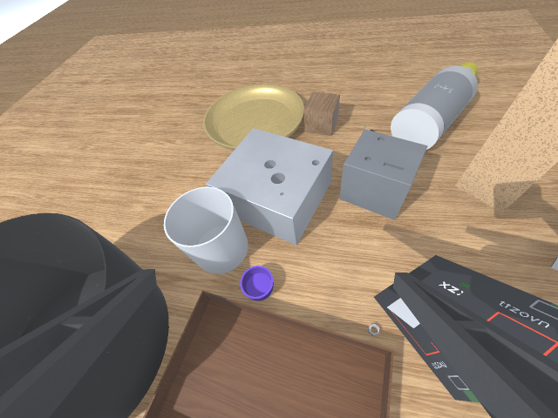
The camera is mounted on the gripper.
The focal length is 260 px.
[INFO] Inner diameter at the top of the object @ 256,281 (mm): 33
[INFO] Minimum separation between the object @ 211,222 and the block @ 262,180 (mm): 9
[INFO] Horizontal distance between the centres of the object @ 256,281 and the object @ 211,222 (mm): 72
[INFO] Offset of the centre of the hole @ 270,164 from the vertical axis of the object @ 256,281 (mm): 132
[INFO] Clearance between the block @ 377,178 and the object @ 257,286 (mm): 138
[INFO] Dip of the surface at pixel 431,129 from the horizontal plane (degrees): 90
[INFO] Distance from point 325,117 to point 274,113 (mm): 113
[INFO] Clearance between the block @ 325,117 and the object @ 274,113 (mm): 6
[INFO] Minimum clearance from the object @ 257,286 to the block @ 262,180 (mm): 47
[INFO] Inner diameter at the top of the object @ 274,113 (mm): 170
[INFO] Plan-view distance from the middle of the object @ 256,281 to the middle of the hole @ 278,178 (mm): 111
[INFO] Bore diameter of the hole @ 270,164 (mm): 14
